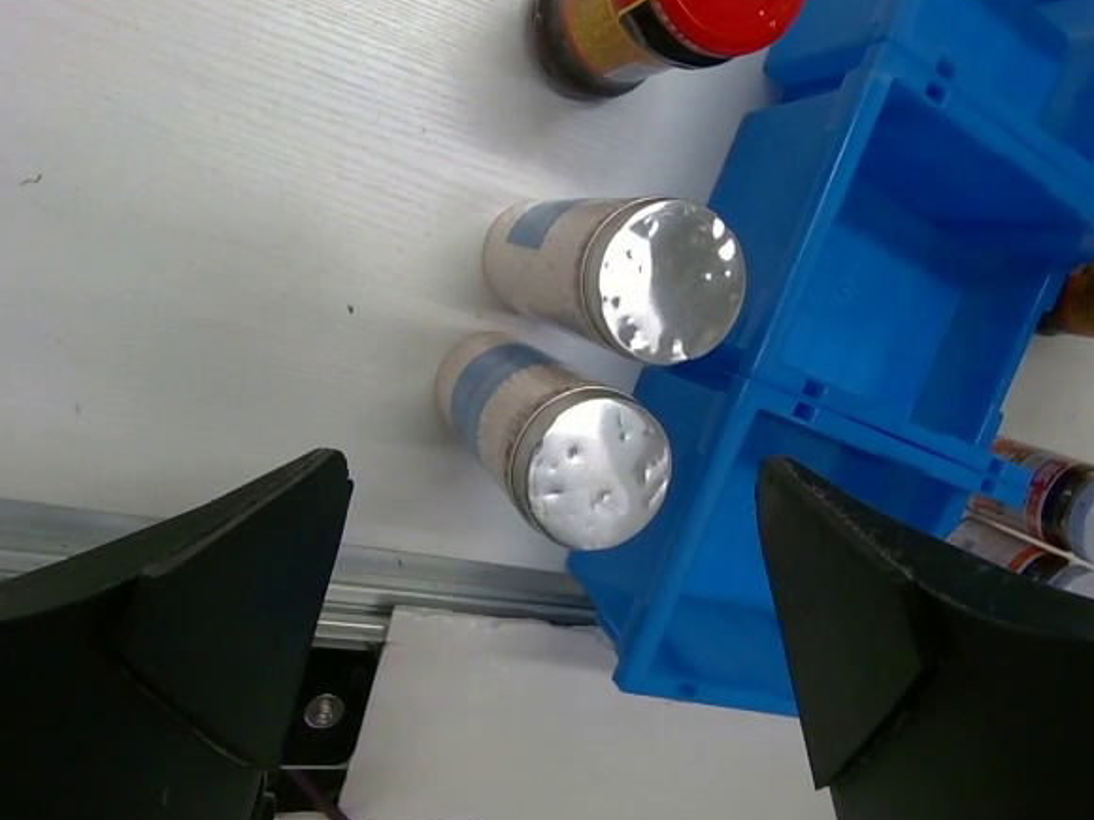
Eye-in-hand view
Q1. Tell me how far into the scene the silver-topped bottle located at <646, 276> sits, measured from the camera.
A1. It's 249 mm away.

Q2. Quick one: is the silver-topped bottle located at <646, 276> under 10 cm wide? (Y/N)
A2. Y

